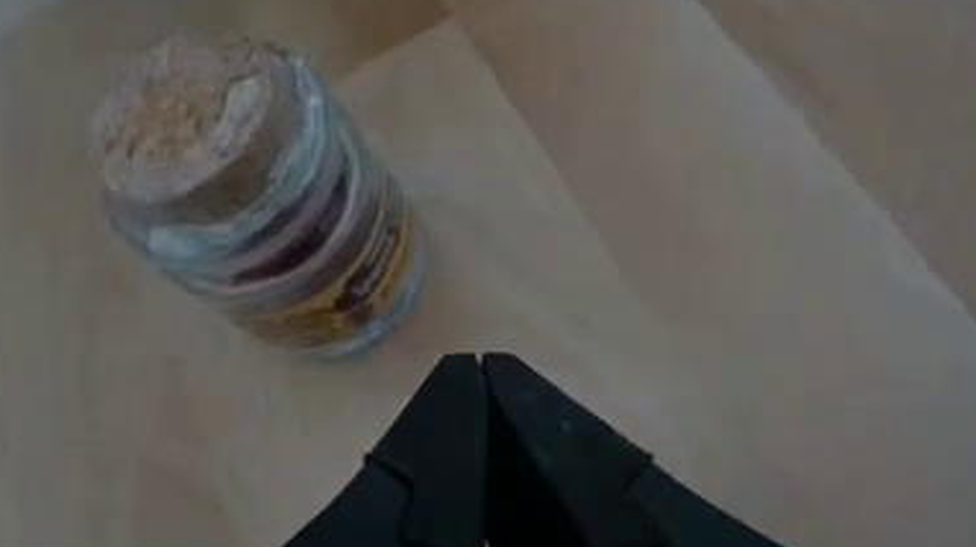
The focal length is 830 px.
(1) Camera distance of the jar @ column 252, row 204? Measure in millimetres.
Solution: 119 mm
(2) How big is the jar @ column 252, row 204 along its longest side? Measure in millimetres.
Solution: 66 mm
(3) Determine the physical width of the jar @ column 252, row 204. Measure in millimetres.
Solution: 37 mm
